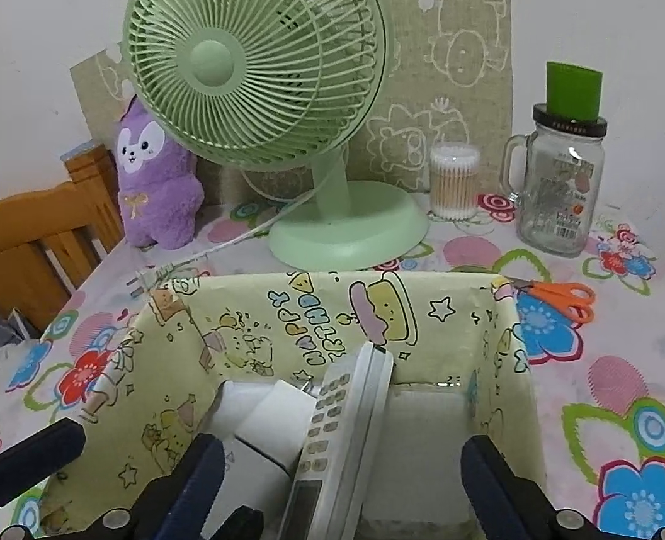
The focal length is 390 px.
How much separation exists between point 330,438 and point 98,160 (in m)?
0.539

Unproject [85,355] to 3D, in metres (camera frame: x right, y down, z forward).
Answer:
(-0.254, 0.076, 0.334)

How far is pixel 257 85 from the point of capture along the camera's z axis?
0.237m

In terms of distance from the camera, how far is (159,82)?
26.2 cm

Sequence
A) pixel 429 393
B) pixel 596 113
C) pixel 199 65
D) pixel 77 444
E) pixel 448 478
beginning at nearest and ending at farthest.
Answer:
pixel 77 444
pixel 448 478
pixel 429 393
pixel 199 65
pixel 596 113

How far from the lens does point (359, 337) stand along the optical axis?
0.691 ft

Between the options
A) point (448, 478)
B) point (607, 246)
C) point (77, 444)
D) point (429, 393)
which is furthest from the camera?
point (607, 246)

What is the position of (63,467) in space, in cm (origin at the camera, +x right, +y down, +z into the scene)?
(-12.0, 8.0, 12.3)

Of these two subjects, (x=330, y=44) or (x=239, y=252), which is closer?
(x=330, y=44)

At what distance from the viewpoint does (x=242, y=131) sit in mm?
270

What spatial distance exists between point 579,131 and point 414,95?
0.205 meters

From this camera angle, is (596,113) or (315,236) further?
(315,236)

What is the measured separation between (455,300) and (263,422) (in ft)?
0.407

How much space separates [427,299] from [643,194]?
46.0 centimetres

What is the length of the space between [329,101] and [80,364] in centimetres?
33.1

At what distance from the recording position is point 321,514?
140mm

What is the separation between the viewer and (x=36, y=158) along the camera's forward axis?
1.768 ft

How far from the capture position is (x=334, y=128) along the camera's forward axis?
0.271 m

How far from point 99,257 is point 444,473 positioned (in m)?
0.727

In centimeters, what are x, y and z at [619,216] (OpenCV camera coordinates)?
(36.2, -8.7, 39.5)

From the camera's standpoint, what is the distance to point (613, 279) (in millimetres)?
303

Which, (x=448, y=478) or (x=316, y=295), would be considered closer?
(x=448, y=478)

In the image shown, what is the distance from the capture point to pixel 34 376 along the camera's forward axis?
0.320 meters
